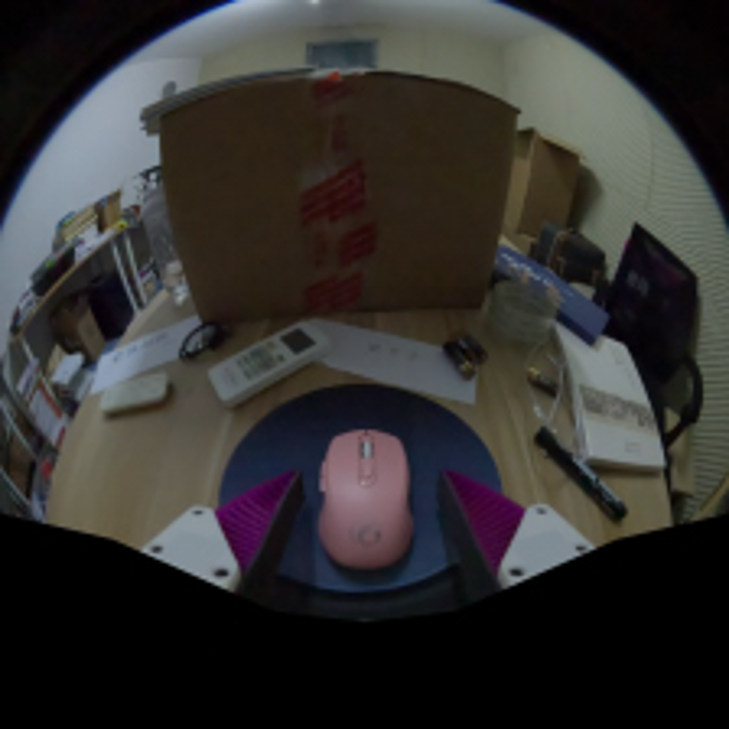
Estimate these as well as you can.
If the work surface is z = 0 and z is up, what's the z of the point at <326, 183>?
17.6 cm

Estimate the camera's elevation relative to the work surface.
21.9 cm

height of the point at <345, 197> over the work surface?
15.8 cm

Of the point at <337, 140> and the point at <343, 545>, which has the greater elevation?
the point at <337, 140>

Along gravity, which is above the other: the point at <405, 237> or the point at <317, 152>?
the point at <317, 152>

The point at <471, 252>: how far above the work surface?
9.2 cm

